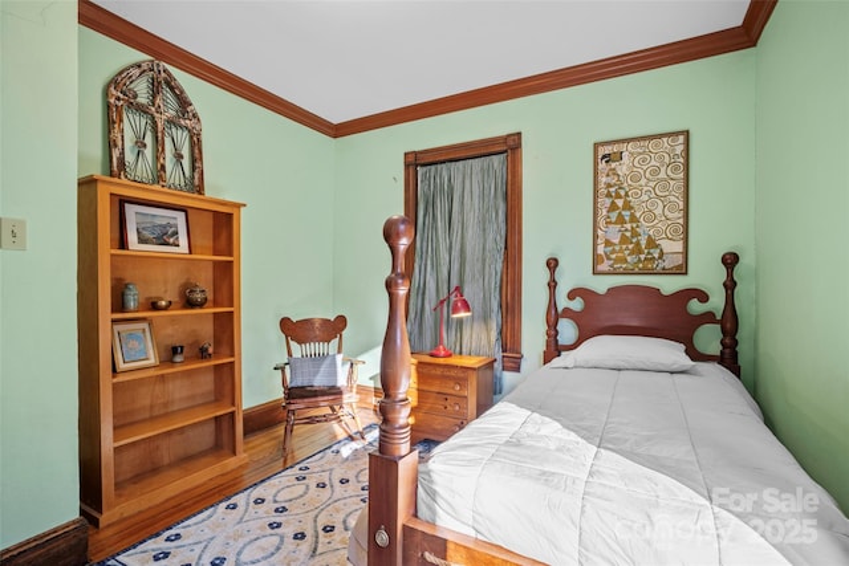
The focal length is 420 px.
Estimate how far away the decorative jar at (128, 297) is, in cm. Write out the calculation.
Opposite edges: (129, 282), (130, 311)
Physical size ≈ 16.2 cm
Size in the image = √((130 - 129)² + (311 - 282)²) = 29 px
Depth = focal length × physical size / size in the image = 420 × 16.2 / 29 = 234.6 cm
